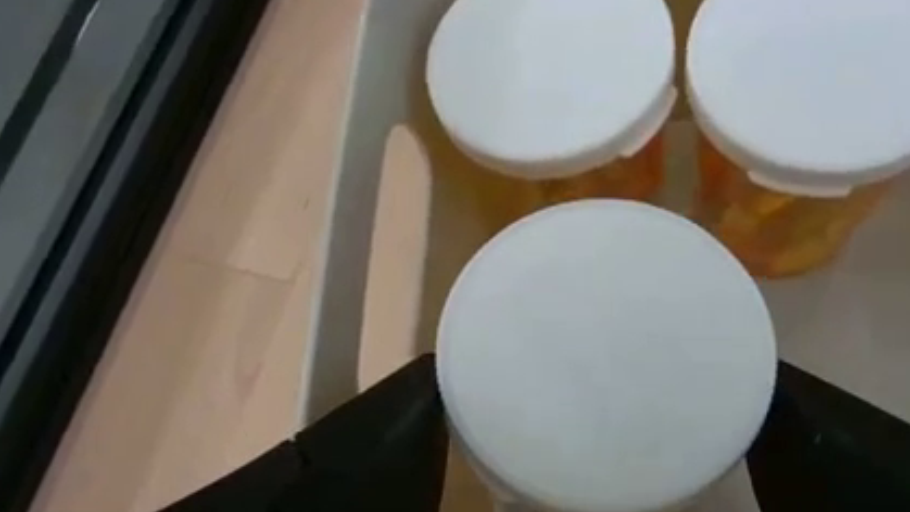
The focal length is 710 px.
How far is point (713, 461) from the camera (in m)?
0.085
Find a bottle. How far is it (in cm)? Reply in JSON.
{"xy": [830, 42], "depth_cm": 11.8}
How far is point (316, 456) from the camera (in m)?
0.072
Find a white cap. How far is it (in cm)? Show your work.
Location: (607, 361)
Edge pixels: (437, 361), (776, 361)
Apparent span = 776 - 437 = 339 px
Physical span ≈ 4.3 cm
Depth = focal length * physical span / apparent span = 710 * 4.3 / 339 = 9.0 cm
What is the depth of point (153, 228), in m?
0.210
